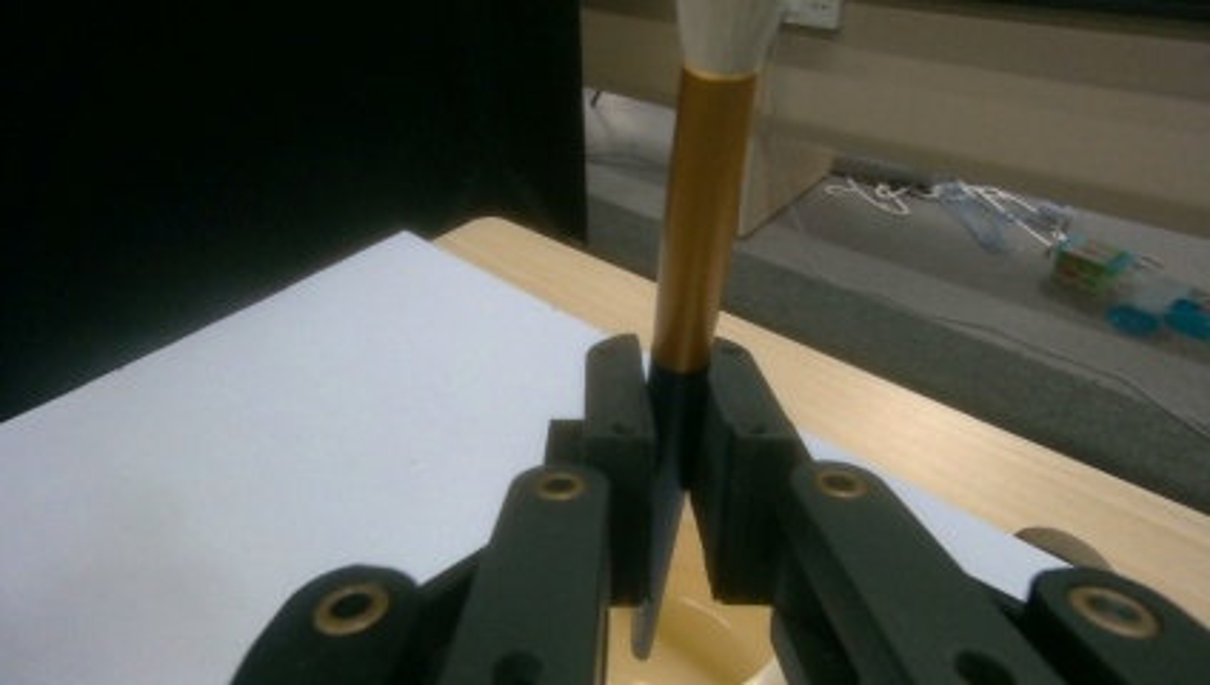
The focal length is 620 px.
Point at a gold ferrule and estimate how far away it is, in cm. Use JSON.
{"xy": [717, 101], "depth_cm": 6.8}
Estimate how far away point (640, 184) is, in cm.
212.9
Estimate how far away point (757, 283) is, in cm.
167.3
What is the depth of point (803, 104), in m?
1.52
